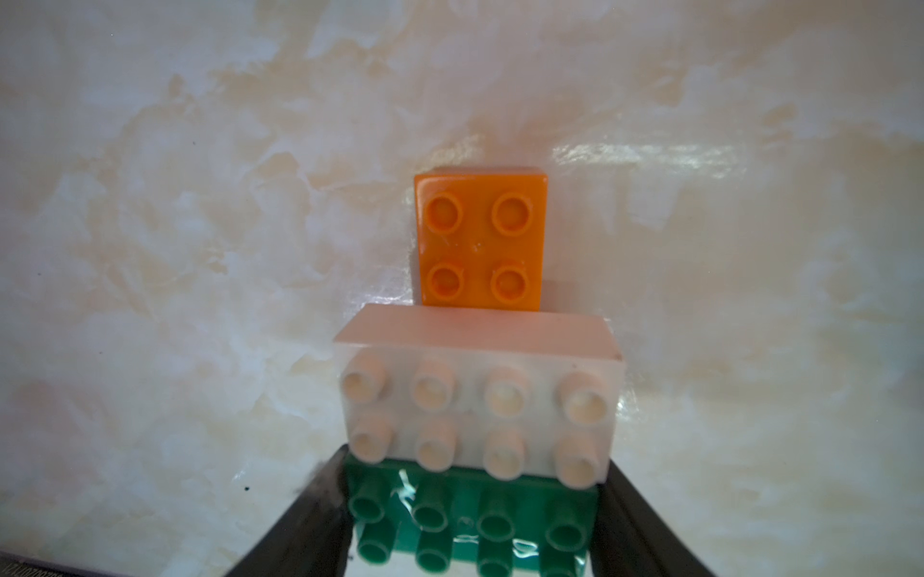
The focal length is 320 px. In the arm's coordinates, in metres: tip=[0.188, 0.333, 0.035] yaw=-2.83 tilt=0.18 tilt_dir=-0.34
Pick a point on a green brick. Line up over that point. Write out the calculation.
Green brick: pixel (454, 515)
Going straight down, the gripper lands at: (464, 465)
Gap right in the image ≈ 0.001 m
Gap up in the image ≈ 0.005 m (as if seen from straight overhead; perspective puts the point's pixel below the landing spot)
Image right, in the arm's axes = (cos(yaw), sin(yaw)) = (cos(-2.83), sin(-2.83)) = (-0.952, -0.307)
Image up, in the arm's axes = (-sin(yaw), cos(yaw)) = (0.307, -0.952)
Move = gap right × image right + gap up × image up = 0.001 × (-0.952, -0.307) + 0.005 × (0.307, -0.952) = (0.001, -0.005) m
New position = tip + move = (0.188, 0.333) + (0.001, -0.005) = (0.189, 0.328) m
Length of the move = √(0.001² + (-0.005)²) = 0.005 m
Lined up to begin with (within 0.02 m)? 0.005 < 0.02, so yes
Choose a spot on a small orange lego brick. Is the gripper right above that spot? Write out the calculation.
Small orange lego brick: pixel (479, 211)
Going straight down, the gripper lands at: (464, 465)
Gap right in the image ≈ 0.003 m
Gap up in the image ≈ 0.069 m
Image right, in the arm's axes = (cos(yaw), sin(yaw)) = (cos(-2.83), sin(-2.83)) = (-0.952, -0.307)
Image up, in the arm's axes = (-sin(yaw), cos(yaw)) = (0.307, -0.952)
Move = gap right × image right + gap up × image up = 0.003 × (-0.952, -0.307) + 0.069 × (0.307, -0.952) = (0.018, -0.067) m
New position = tip + move = (0.188, 0.333) + (0.018, -0.067) = (0.206, 0.266) m
Length of the move = √(0.018² + (-0.067)²) = 0.069 m
Lined up (within 0.02 m)? 0.069 ≥ 0.02, so no
